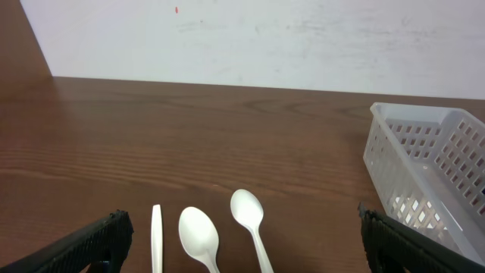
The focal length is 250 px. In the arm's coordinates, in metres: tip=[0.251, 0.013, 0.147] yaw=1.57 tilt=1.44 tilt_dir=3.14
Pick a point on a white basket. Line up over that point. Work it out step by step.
White basket: pixel (425, 152)
Going straight down, the gripper lands: below the image
Offset right in the image ~ 0.268 m
Offset up in the image ~ 0.223 m
Image right, in the arm's axes = (cos(yaw), sin(yaw)) = (cos(1.57), sin(1.57)) = (0.001, 1.000)
Image up, in the arm's axes = (-sin(yaw), cos(yaw)) = (-1.000, 0.001)
Move = offset right * image right + offset up * image up = 0.268 * (0.001, 1.000) + 0.223 * (-1.000, 0.001) = (-0.223, 0.268) m
Goal = tip + move = (0.251, 0.013) + (-0.223, 0.268) = (0.028, 0.281) m
Distance to move = sqrt((-0.223)**2 + 0.268**2) = 0.349 m
Lined up before moving (within 0.02 m)? 0.349 >= 0.02, so no
